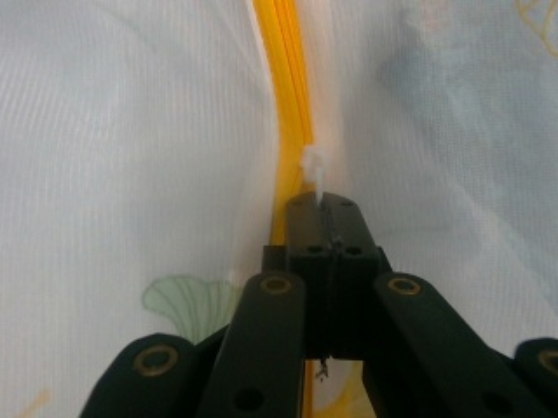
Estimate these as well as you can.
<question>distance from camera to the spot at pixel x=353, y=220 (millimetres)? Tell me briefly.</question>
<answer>The depth of the spot at pixel x=353, y=220 is 95 mm.</answer>
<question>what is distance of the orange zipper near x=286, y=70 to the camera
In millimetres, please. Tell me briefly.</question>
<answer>The depth of the orange zipper near x=286, y=70 is 119 mm.</answer>
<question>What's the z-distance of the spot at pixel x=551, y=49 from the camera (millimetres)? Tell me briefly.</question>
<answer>Seen from the camera, the spot at pixel x=551, y=49 lies at a depth of 167 mm.</answer>
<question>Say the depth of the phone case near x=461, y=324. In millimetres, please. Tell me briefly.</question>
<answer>No phone case in view, so I can't say.</answer>
